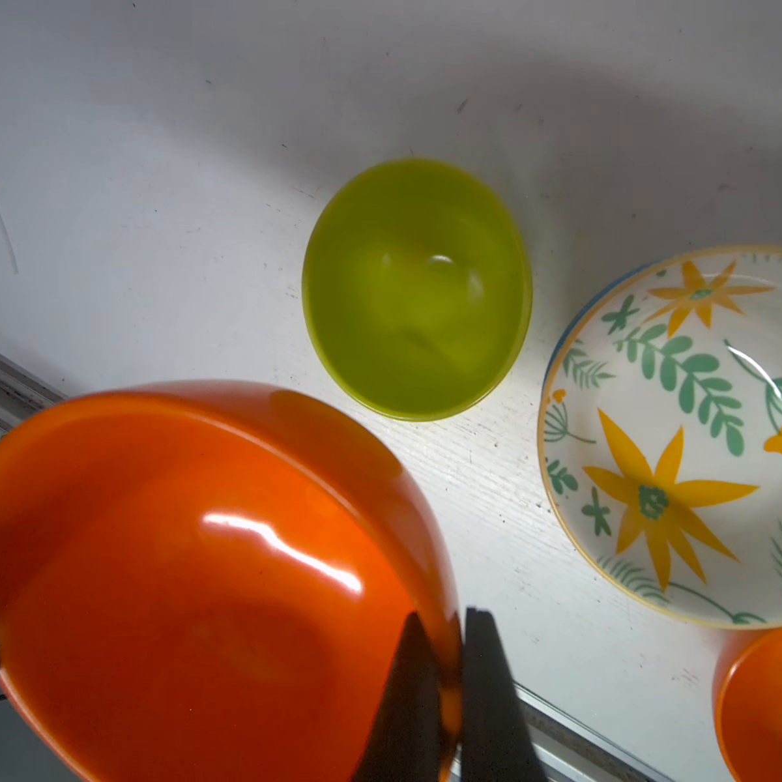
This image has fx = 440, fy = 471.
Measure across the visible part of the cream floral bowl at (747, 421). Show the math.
Actual size ~ 12.3 cm
Edge pixels: (747, 246), (747, 624)
Apparent size = 624 - 246 = 378 px
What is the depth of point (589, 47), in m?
0.213
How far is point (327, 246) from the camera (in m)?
0.203
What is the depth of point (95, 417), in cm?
8.5
